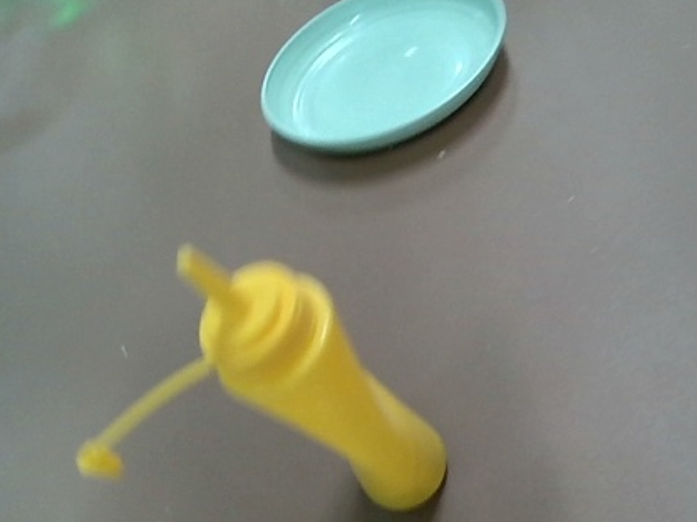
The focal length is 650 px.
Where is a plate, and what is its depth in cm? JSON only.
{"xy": [397, 54], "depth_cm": 52.0}
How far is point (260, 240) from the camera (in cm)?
45.8
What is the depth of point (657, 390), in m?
0.31
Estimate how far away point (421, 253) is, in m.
0.41
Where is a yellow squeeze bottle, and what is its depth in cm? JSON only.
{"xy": [275, 343], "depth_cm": 21.1}
